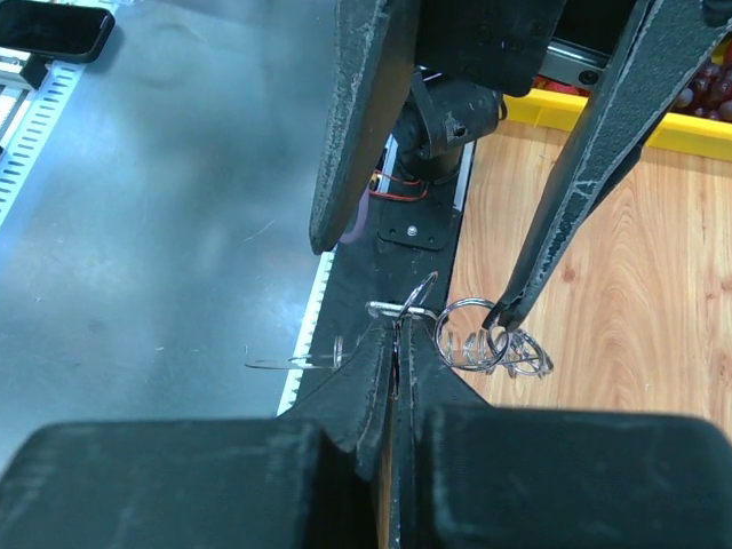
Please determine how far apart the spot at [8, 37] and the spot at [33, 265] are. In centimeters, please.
I'd say 29.8 cm.
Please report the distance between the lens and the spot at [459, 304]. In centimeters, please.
47.4 cm, roughly.
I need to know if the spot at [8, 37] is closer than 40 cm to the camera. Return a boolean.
false
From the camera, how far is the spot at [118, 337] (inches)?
That's 19.1 in.
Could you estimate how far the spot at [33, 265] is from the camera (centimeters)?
Its depth is about 51.5 cm.
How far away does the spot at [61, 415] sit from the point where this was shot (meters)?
It's roughly 0.463 m from the lens.
